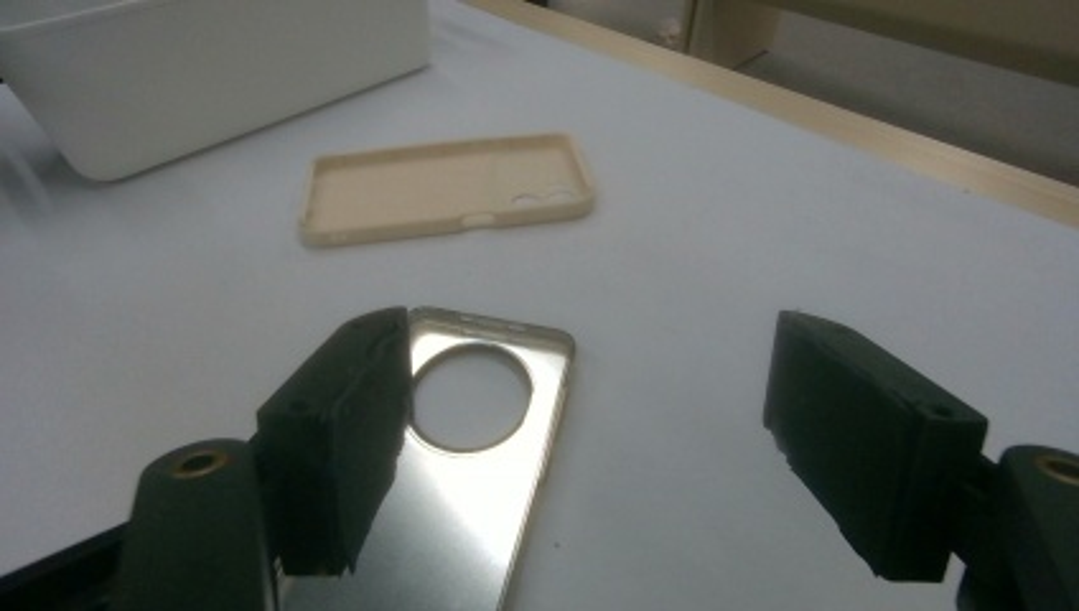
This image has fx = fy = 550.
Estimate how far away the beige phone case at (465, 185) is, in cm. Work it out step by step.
Actual span ≈ 16.9 cm
Edges: (302, 204), (588, 172)
Apparent span = √((588 - 302)² + (204 - 172)²) = 288 px
Depth = focal length · actual span / apparent span = 550 · 16.9 / 288 = 32.3 cm
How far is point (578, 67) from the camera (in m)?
0.457
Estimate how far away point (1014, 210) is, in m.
0.320
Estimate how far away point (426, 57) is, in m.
0.441
